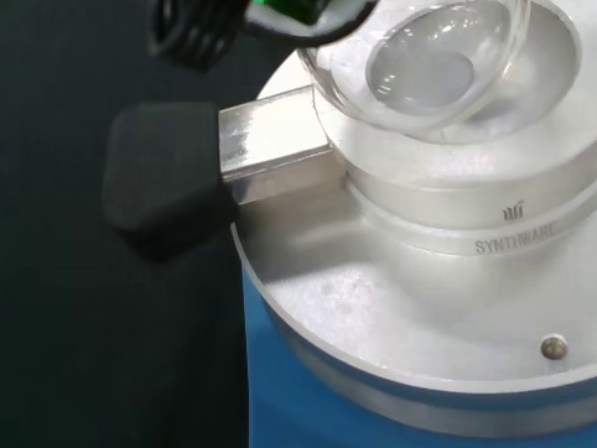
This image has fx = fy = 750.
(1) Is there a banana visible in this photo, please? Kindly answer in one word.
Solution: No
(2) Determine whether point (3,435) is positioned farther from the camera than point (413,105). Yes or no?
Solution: Yes.
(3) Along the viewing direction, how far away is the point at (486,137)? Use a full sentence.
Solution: In camera coordinates, the point at (486,137) has a depth of 16.9cm.
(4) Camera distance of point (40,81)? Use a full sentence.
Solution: The camera is separated from point (40,81) by 40.2cm.
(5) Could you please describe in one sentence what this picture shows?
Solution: A silvery metal piece of lab-style equipment marked "SYNTHWARE" sits on a blue base, with a black-ended metal handle on its left and clear rounded glassware above it, against a dark background.
